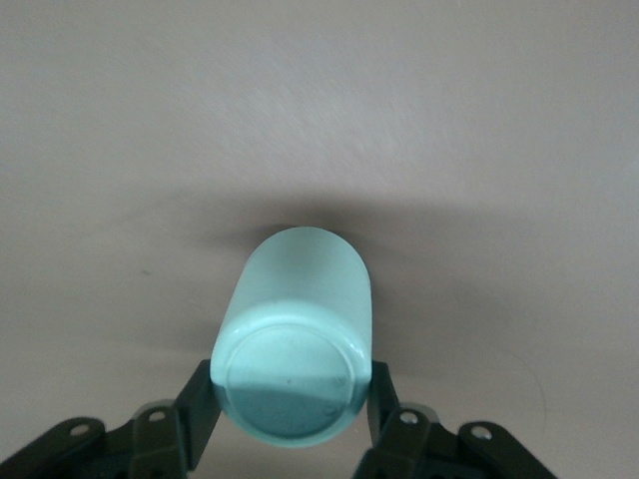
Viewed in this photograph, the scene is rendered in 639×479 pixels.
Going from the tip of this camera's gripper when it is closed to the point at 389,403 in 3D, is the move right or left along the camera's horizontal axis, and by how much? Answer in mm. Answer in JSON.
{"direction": "right", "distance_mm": 33}

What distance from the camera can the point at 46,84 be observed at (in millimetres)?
202

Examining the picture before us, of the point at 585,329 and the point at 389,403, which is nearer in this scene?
the point at 389,403

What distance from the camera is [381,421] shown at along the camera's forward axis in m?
0.120

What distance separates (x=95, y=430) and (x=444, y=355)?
0.591ft

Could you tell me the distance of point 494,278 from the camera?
0.709 feet

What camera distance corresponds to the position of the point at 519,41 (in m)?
0.193

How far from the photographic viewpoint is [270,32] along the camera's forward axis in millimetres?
195

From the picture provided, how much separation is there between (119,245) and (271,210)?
89mm

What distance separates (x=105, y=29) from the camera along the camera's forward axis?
0.646 ft

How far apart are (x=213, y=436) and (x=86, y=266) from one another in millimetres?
128

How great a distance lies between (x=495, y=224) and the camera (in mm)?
211

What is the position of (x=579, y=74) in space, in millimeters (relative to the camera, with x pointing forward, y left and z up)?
(196, -132, 85)

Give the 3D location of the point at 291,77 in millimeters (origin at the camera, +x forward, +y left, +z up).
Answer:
(199, 16, 85)

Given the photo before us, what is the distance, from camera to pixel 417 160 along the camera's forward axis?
0.205 m

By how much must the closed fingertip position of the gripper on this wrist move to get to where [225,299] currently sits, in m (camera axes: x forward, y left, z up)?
(0.058, 0.045, 0.026)

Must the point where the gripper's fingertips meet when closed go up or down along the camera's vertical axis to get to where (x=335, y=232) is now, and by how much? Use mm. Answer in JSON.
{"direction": "up", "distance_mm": 65}

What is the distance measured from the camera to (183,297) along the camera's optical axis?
22.2 cm

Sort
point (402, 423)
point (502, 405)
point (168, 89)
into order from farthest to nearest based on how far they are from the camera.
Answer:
point (502, 405) > point (168, 89) > point (402, 423)

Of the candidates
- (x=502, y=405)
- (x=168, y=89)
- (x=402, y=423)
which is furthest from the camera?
(x=502, y=405)

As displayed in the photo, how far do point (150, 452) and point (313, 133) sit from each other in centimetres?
15.9

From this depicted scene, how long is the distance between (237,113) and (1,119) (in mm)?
128

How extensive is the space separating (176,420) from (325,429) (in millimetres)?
49

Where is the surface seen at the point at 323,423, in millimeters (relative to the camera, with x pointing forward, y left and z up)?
(131, -1, -62)

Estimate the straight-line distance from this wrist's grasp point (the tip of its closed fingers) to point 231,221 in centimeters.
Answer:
9.5

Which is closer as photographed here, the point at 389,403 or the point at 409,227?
the point at 389,403
